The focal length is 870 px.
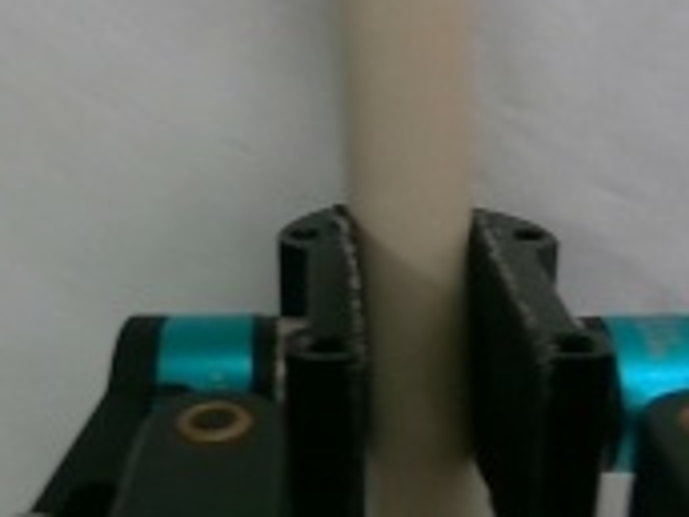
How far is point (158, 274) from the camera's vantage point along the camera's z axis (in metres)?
0.115

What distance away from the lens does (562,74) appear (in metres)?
0.110

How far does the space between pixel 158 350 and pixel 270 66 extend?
0.158 feet

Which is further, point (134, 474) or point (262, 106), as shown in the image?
point (262, 106)

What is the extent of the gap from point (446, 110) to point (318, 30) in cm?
3.0

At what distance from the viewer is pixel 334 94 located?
0.114 m

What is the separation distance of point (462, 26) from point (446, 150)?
0.014m

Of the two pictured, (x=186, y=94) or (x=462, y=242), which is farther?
(x=186, y=94)

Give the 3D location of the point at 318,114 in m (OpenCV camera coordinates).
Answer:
(-0.003, -0.019, 0.114)

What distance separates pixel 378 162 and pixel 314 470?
0.113ft

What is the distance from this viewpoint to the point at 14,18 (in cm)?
11.9

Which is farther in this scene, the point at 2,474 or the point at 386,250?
the point at 2,474

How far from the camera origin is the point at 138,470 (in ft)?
0.199

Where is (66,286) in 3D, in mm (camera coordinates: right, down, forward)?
(-38, 4, 117)

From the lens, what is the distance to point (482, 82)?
0.365 feet

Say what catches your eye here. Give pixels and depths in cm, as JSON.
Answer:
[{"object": "pale handle", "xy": [414, 294], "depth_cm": 9.3}]

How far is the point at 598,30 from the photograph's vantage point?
11.0cm

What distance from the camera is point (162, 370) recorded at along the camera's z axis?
8.1 centimetres
